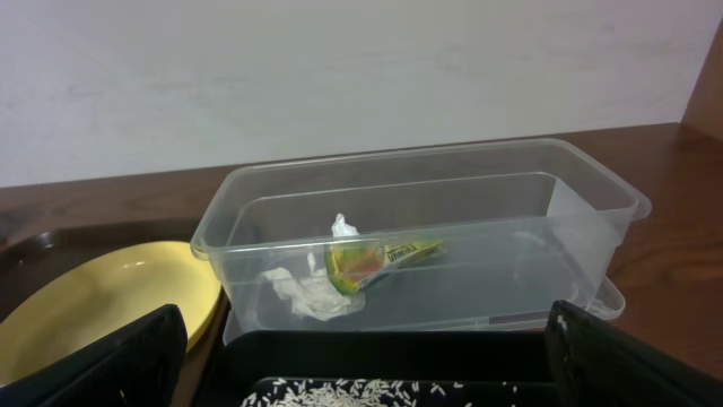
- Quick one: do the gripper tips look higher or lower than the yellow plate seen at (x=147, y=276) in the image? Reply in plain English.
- The gripper tips are lower in the image.
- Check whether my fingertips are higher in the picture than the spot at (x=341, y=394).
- Yes.
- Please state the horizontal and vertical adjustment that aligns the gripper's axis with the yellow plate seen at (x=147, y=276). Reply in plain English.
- It's 22.3 cm left and 15.8 cm down in the gripper's frame.
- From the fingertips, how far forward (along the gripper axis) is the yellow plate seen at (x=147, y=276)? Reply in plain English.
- 24.1 cm in the pointing direction.
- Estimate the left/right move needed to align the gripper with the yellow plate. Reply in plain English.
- Probably 22.3 cm left.
